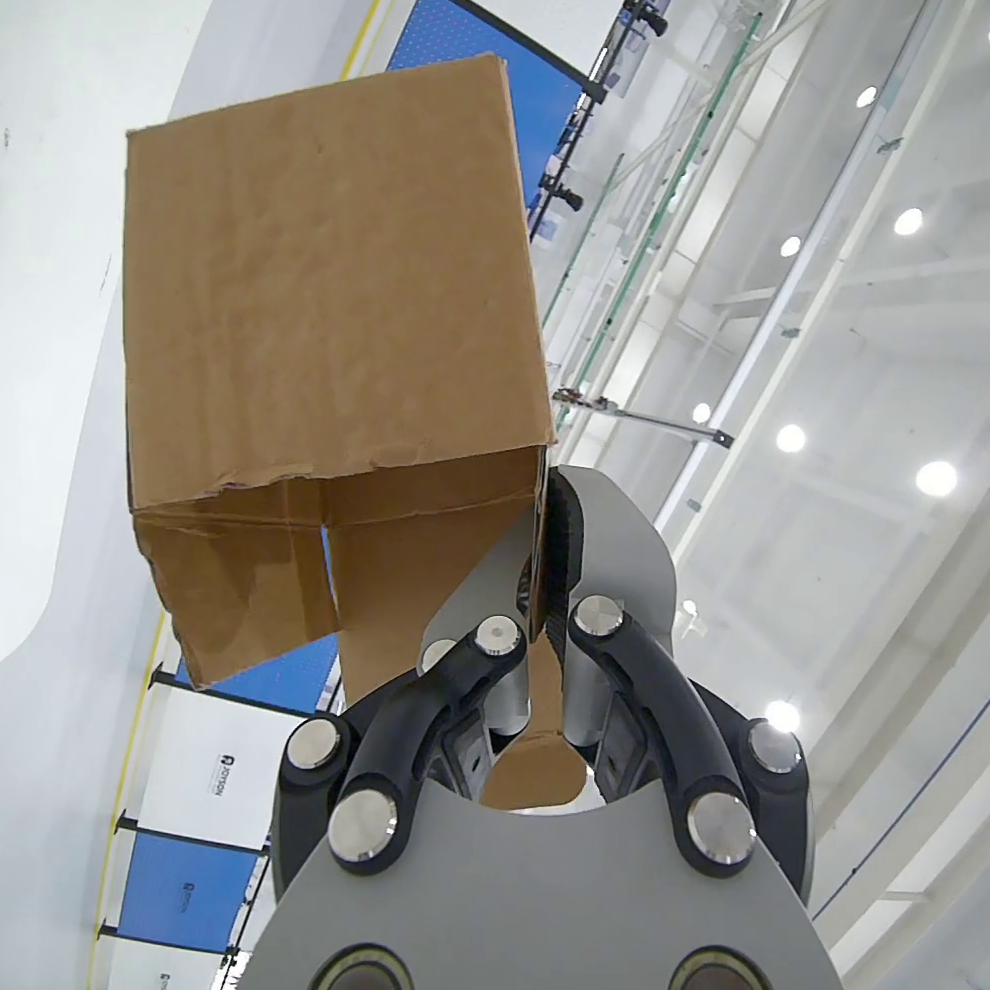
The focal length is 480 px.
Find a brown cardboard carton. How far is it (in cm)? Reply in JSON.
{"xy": [337, 360], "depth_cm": 8.6}
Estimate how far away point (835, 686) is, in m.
3.486
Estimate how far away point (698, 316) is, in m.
4.843
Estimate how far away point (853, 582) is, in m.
3.577
